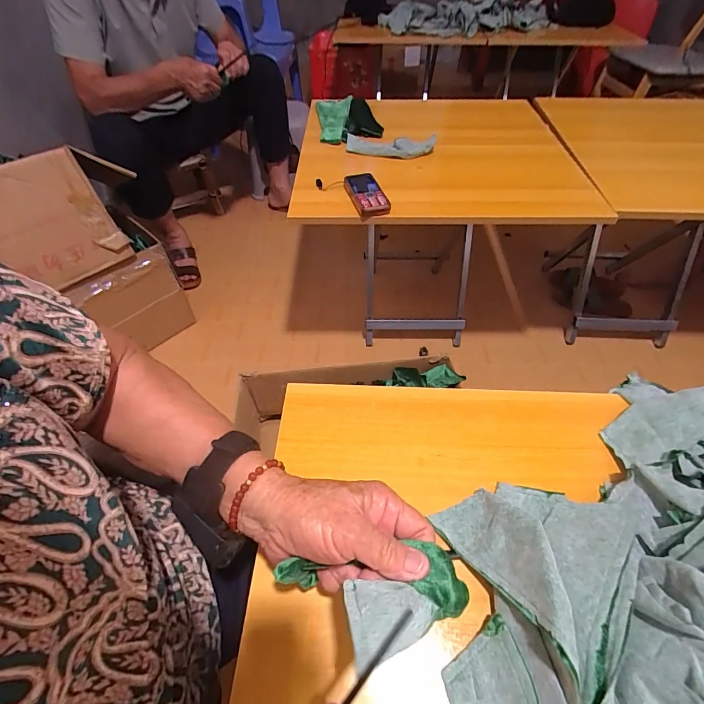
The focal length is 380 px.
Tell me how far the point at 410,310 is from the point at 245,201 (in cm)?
94.6

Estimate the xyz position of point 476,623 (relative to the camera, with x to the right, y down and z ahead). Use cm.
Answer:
(9.9, 21.7, 30.4)

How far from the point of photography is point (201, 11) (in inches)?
42.12

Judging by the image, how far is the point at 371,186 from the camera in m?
0.746

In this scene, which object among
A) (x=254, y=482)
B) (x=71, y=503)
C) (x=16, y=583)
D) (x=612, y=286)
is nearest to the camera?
(x=16, y=583)

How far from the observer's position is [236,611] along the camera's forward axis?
0.384 m

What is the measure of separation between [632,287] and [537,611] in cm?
138.2

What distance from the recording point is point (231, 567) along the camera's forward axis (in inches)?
15.50

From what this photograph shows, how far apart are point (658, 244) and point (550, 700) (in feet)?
4.265

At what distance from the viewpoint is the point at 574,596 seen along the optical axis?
282mm

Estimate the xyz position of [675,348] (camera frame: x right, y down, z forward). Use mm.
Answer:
(956, -11, 1126)

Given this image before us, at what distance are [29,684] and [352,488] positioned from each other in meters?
0.191

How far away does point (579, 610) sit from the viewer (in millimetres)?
274

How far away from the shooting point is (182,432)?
297 millimetres

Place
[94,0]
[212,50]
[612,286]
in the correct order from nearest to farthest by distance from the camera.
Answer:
[94,0]
[212,50]
[612,286]

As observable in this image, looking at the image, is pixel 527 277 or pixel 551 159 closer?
pixel 551 159

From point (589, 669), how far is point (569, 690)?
2.1 centimetres

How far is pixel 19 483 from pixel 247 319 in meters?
1.212

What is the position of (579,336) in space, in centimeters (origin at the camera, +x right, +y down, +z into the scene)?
(70.1, -4.8, 117.3)

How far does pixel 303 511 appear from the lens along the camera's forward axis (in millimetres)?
256

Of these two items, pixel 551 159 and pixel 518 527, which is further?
pixel 551 159

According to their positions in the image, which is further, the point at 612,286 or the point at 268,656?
the point at 612,286

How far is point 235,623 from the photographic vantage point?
38.2 cm
